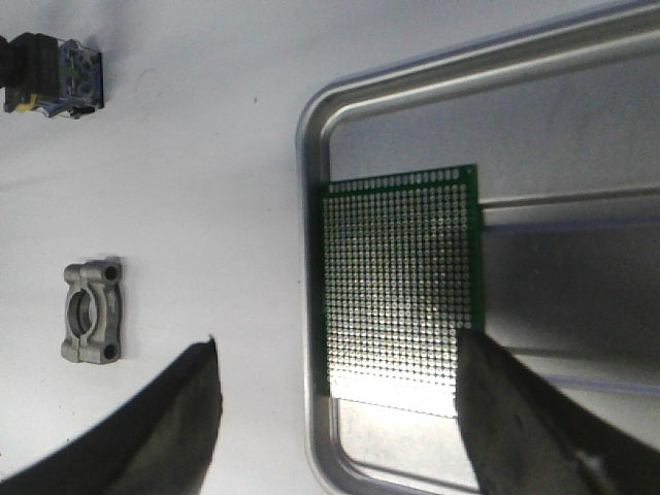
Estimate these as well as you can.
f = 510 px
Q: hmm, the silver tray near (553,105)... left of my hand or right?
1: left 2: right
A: 2
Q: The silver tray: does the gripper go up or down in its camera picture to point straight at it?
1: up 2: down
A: 1
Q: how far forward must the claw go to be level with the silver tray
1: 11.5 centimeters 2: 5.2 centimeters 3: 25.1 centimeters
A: 2
